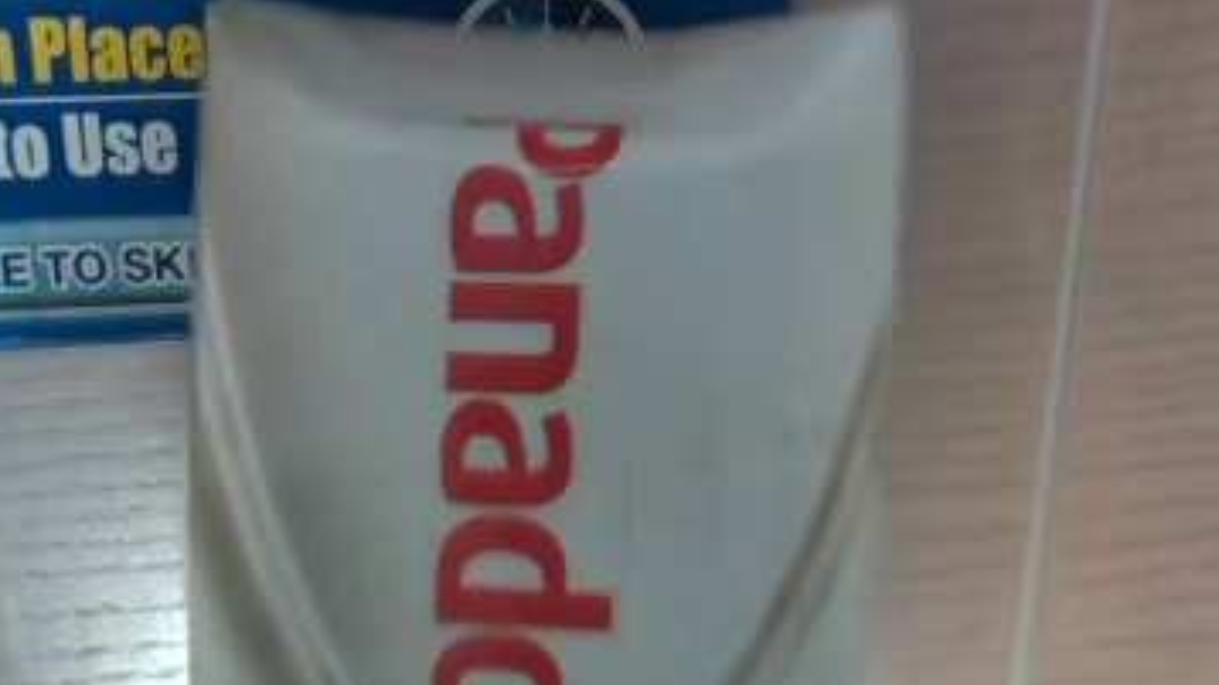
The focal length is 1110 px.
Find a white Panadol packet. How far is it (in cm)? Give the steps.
Position in the image: (549, 233)
Edge pixels: (190, 554), (871, 569)
Size in pixels = sqrt((871 - 190)**2 + (569 - 554)**2) = 681 px
Physical size ~ 4.6 cm
Distance from the camera = focal length * physical size / size in pixels = 1110 * 4.6 / 681 = 7.5 cm
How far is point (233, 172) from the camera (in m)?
0.071
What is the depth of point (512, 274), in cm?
6.9
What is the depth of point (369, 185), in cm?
7.0
